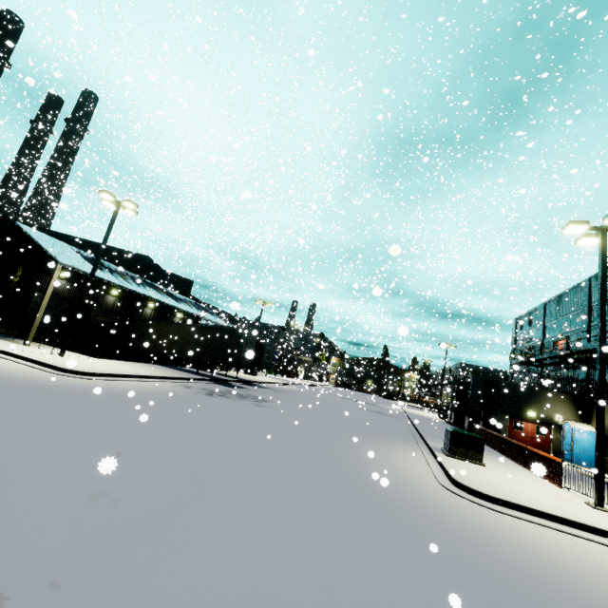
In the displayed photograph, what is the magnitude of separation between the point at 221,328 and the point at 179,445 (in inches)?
672

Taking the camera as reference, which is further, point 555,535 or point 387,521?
point 555,535

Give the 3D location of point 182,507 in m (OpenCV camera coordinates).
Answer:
(-1.91, 3.22, 4.80)

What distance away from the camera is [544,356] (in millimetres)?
25031

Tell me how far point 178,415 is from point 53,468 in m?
5.71

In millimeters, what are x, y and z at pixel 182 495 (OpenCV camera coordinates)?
(-2062, 3259, 5176)

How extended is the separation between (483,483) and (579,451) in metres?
19.0

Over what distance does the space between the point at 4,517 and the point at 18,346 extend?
18.7 meters

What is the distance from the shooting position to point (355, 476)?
8359 mm

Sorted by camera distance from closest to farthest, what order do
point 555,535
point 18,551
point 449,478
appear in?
point 18,551, point 555,535, point 449,478

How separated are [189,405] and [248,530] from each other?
9.42 meters

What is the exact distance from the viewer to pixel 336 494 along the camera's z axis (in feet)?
22.2

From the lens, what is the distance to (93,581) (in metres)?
3.05

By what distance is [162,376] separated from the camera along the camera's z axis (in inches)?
728

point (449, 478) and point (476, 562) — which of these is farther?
point (449, 478)

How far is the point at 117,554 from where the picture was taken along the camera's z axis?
11.5ft

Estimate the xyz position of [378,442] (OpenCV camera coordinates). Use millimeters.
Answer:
(3496, 6479, 14250)

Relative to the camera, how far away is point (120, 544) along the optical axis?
144 inches

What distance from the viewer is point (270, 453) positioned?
868 cm

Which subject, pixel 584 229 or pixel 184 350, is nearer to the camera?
pixel 584 229

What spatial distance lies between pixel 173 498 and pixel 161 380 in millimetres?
14560

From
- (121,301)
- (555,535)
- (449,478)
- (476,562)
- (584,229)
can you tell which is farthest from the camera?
(121,301)

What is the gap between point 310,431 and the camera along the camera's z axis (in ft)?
43.0
